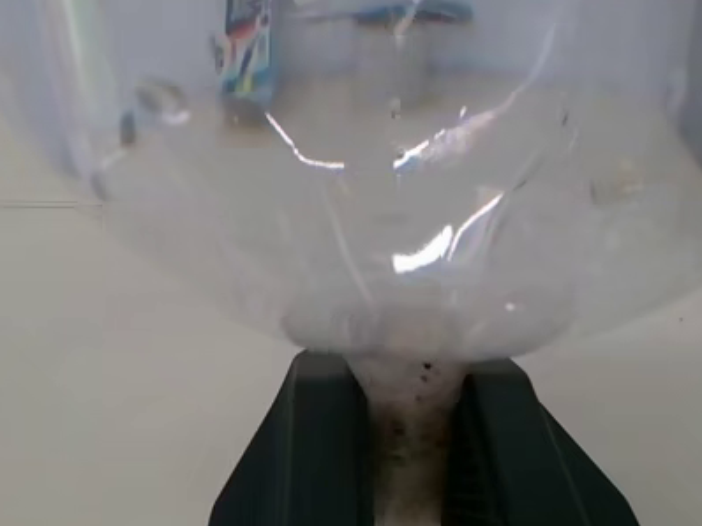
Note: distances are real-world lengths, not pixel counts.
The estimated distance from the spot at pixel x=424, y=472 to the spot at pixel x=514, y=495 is 0.7 inches.
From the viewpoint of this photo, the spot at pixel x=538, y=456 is 2.7 inches away.
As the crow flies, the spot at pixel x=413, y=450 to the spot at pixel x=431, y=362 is 0.5 inches.
